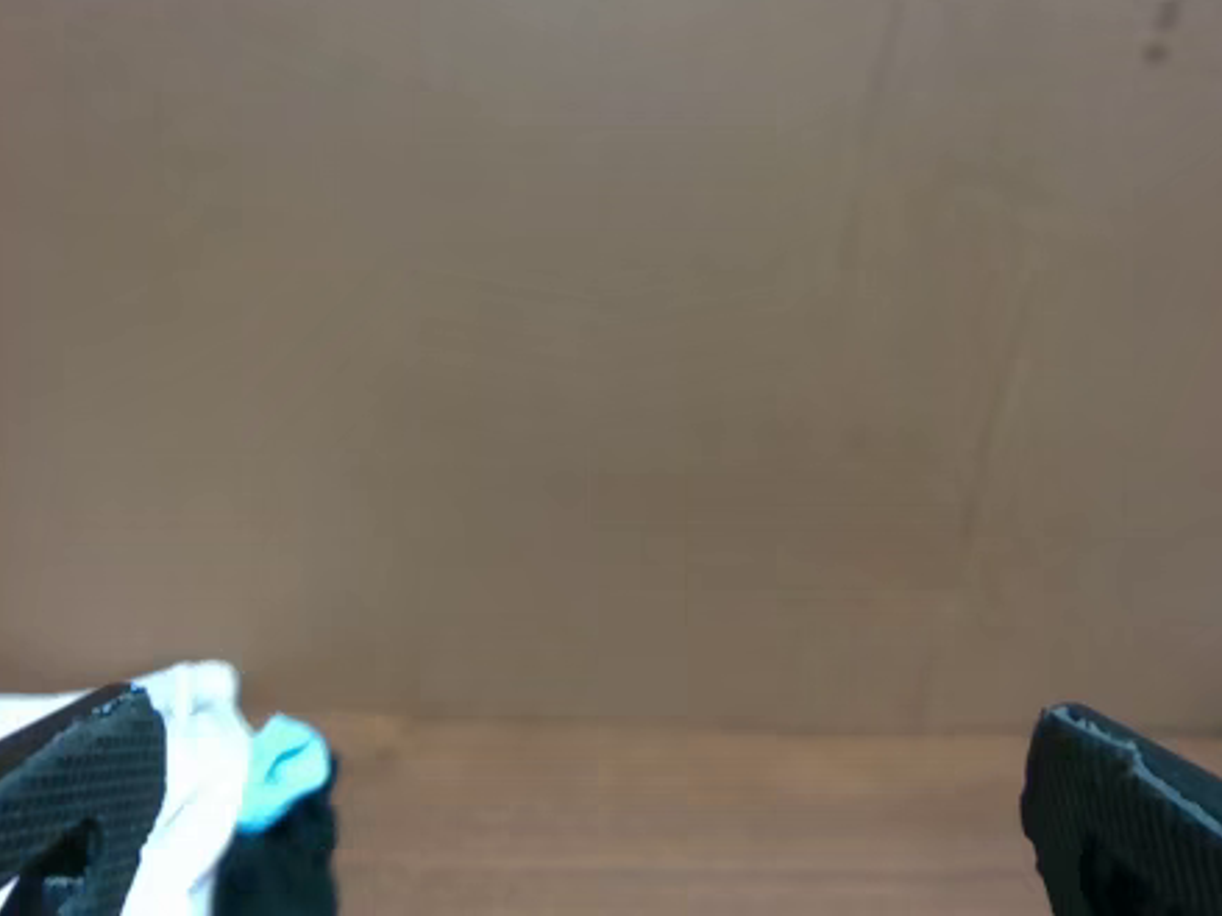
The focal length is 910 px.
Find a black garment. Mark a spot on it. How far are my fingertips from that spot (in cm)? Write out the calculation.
Where the fingertips would meet: at (594, 738), depth ~ 9.5 cm
Black garment: at (274, 875), depth ~ 46.3 cm
Forward = object depth - fingertip depth = 46.3 - 9.5 = 36.8 cm
Right of the fingertips ~ -16.9 cm
Down from the fingertips ~ 20.2 cm
Distance = sqrt(forward**2 + right**2 + down**2) = sqrt(36.8**2 + (-16.9)**2 + 20.2**2) = 45.3 cm
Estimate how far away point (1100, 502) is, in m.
0.681
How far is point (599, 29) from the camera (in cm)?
55.3
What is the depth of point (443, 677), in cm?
66.5
